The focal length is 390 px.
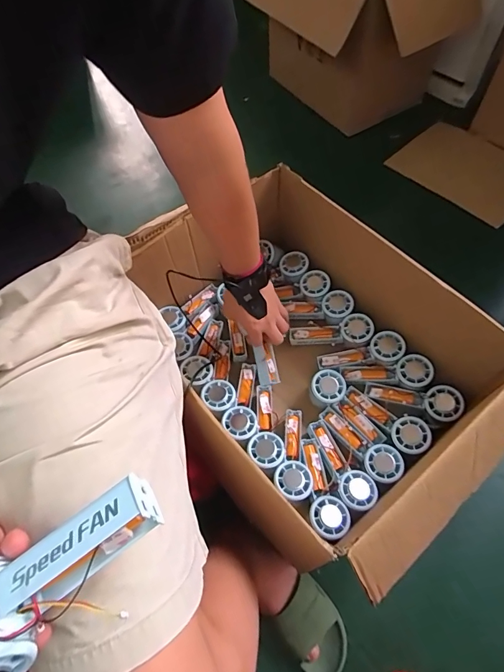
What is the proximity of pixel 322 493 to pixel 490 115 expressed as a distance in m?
1.418

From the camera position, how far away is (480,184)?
1254mm

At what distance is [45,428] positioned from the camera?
0.949 feet

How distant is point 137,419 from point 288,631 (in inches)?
23.76

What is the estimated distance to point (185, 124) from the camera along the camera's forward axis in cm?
37.0

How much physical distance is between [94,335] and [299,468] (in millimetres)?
385

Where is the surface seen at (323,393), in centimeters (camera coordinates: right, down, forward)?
(12.1, 9.7, 66.3)

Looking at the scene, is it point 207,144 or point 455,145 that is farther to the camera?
point 455,145

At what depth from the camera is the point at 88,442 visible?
30.0 cm

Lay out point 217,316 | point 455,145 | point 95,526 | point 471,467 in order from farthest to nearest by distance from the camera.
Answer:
1. point 455,145
2. point 217,316
3. point 471,467
4. point 95,526

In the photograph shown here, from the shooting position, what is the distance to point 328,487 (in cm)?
60.7

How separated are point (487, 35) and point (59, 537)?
1.754 m

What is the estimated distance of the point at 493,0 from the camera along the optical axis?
3.927 ft

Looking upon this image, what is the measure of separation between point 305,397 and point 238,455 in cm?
28.9

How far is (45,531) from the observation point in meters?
0.274

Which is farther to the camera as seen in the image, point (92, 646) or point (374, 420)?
point (374, 420)

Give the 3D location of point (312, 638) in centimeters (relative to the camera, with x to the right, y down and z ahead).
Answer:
(10.5, 53.1, 69.1)

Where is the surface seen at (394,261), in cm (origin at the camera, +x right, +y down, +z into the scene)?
(22.6, -11.8, 62.4)

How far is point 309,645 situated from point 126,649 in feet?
1.865

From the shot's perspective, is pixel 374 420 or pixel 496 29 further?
pixel 496 29

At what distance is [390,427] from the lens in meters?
0.640

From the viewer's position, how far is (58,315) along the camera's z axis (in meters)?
0.325

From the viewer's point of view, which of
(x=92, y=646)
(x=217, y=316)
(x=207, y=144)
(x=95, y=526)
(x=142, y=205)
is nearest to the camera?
(x=95, y=526)
